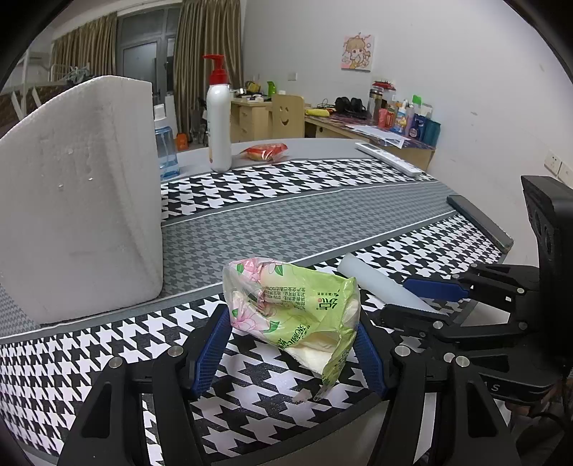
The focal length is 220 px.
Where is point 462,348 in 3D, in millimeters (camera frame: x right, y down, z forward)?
(96, 55, 85)

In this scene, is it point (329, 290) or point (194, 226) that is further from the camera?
point (194, 226)

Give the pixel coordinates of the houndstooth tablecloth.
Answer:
[107,344]

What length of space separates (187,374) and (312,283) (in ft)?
0.21

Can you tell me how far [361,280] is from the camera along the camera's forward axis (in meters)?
0.18

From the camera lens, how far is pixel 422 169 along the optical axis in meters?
0.98

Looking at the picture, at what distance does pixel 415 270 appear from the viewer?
200mm

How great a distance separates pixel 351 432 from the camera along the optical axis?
9.3 cm

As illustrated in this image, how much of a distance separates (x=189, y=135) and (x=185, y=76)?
1022 millimetres

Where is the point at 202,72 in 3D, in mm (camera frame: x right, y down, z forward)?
(-1353, -2772, 2425)

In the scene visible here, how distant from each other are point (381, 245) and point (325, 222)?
68 mm

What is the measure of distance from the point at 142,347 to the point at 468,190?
1299 millimetres

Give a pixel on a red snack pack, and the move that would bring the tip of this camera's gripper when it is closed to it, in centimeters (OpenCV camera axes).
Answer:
(265,151), offset (-4.1, -21.3, 24.0)

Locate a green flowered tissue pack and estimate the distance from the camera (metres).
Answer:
(290,305), 0.097 metres

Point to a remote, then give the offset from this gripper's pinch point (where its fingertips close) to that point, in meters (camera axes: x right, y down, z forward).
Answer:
(390,160), offset (0.231, -0.237, 0.305)

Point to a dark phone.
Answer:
[480, 222]

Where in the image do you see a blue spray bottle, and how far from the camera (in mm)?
(165, 147), 290 mm

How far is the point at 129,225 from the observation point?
0.348ft

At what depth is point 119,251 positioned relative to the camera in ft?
0.36

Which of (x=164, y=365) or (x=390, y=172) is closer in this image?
(x=164, y=365)

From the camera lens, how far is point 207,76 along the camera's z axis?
2.51 metres

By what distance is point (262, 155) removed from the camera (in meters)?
0.37

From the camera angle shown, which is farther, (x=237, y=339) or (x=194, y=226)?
(x=194, y=226)
